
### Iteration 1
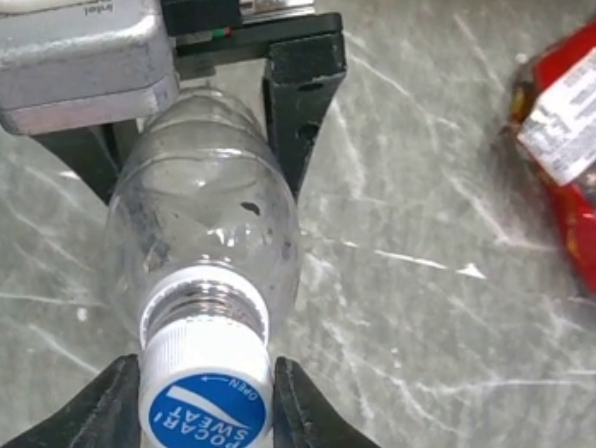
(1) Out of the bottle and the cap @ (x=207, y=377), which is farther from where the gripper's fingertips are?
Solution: The bottle.

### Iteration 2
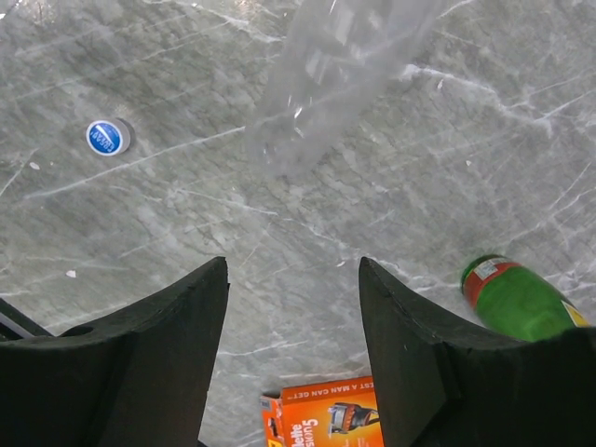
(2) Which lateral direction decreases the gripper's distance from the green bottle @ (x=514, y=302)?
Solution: Right.
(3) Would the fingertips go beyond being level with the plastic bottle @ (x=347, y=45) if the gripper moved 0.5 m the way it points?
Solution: Yes.
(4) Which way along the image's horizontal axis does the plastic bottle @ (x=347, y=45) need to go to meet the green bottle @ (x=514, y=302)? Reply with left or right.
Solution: Right.
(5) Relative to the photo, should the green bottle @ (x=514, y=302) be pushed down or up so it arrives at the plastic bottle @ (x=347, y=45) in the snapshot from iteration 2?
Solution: Up.
